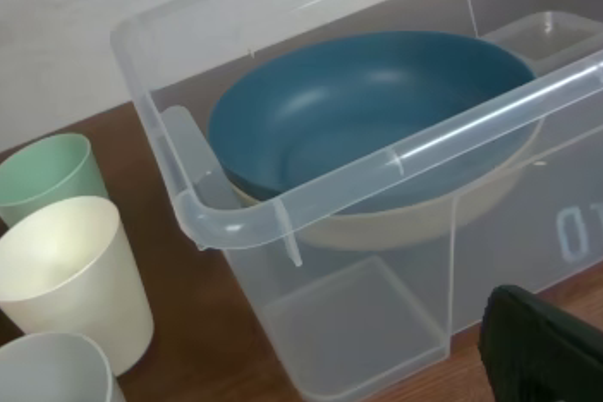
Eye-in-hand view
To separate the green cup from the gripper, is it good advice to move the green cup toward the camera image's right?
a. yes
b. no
b.
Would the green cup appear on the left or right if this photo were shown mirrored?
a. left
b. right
b.
